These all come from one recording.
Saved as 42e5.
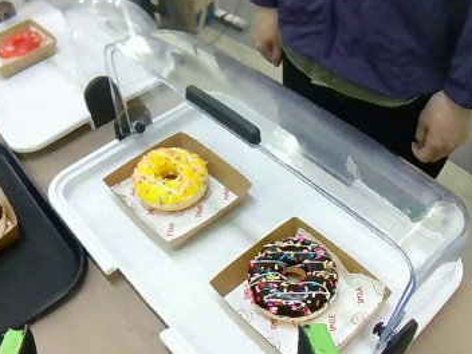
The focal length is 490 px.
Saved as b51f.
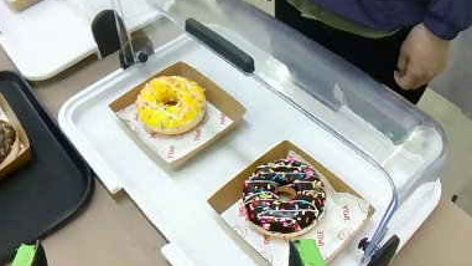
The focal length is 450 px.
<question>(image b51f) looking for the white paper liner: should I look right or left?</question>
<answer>right</answer>
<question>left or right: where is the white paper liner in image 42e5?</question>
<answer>right</answer>
